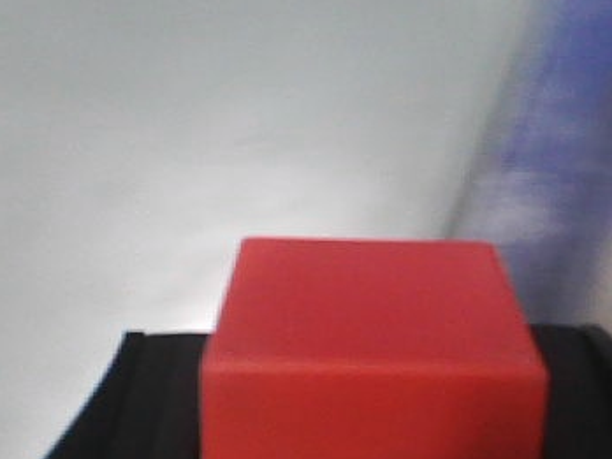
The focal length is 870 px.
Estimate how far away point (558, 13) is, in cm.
27.4
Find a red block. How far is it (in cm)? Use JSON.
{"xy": [373, 377], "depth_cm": 8.2}
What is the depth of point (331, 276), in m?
0.099
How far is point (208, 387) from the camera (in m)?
0.080
